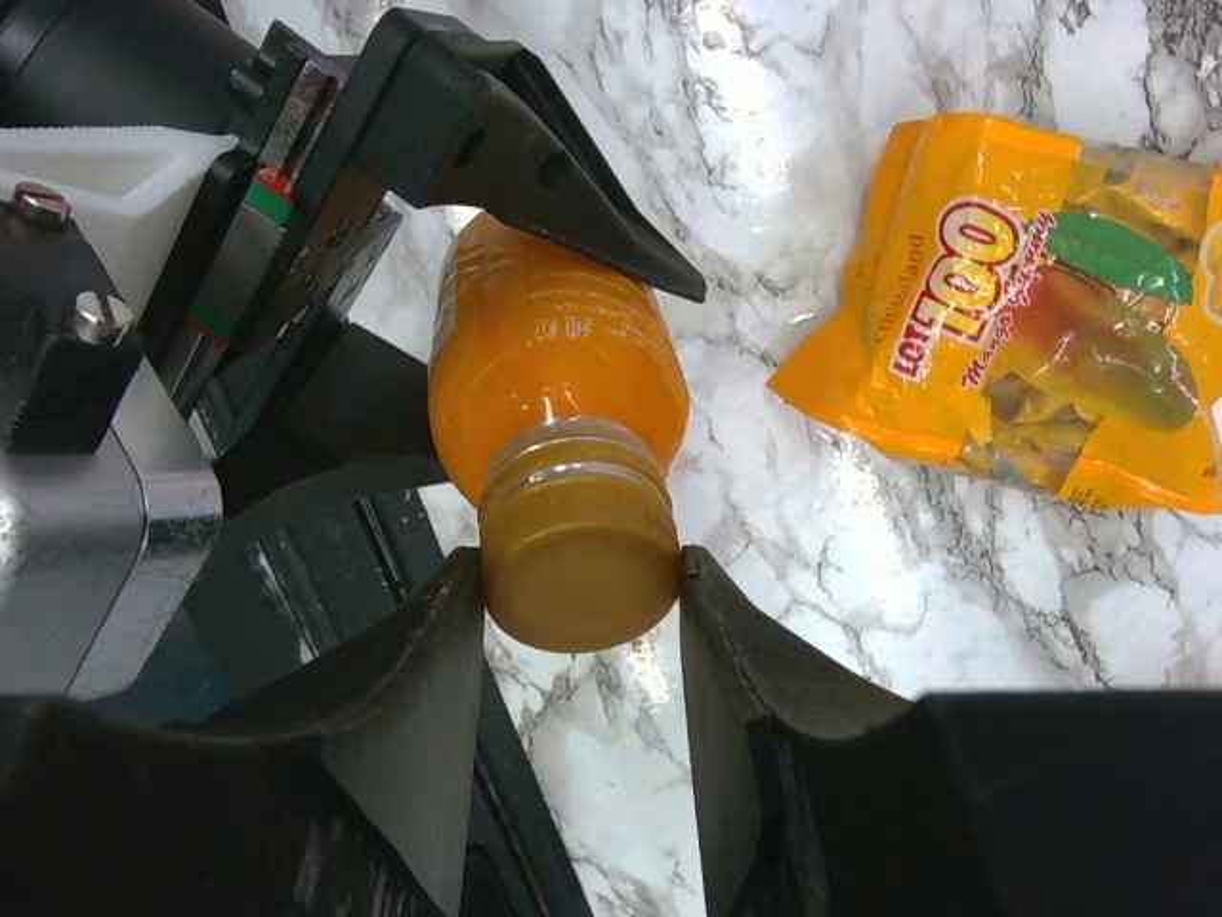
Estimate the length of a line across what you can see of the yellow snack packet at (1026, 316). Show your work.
True span: about 13.1 cm
Endpoints: (989, 475), (1069, 136)
Apparent span = sqrt((1069 - 989)^2 + (475 - 136)^2) = 348 px
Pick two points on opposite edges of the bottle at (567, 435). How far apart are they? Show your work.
True span: about 5.8 cm
Endpoints: (432, 428), (680, 442)
Apparent span = sqrt((680 - 432)^2 + (442 - 428)^2) = 248 px
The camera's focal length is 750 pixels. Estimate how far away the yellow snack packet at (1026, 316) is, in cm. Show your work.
Depth = focal length * true span / apparent span = 750 * 13.1 / 348 = 28.2 cm
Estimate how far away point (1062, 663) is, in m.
0.388
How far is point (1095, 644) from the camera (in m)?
0.383
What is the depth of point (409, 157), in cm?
11.1
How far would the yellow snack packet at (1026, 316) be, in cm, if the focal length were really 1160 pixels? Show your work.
Depth = focal length * true span / apparent span = 1160 * 13.1 / 348 = 43.7 cm
